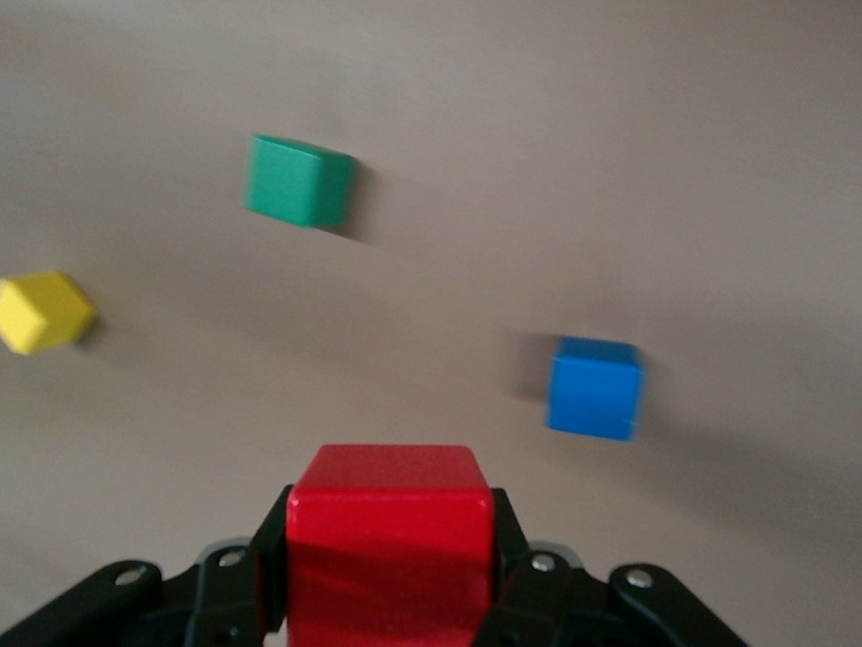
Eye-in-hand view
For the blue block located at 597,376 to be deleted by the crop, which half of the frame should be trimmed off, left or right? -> Right
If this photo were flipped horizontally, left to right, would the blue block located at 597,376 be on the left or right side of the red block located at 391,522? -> Left
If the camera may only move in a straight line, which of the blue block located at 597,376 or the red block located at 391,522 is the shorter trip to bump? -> The red block
